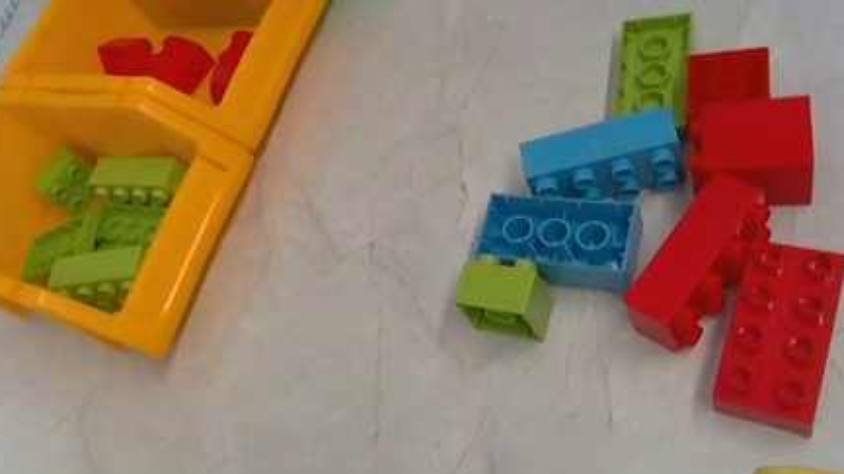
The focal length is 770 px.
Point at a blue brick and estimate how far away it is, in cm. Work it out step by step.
Position in the image: (616, 158)
Endpoints: (528, 181), (679, 145)
Size in pixels = √((679 − 528)² + (181 − 145)²) = 155 px
Physical size ≈ 6.2 cm
Depth = focal length × physical size / size in pixels = 770 × 6.2 / 155 = 30.8 cm
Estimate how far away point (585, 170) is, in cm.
32.1
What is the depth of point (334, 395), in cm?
35.6
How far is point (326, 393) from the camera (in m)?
0.358
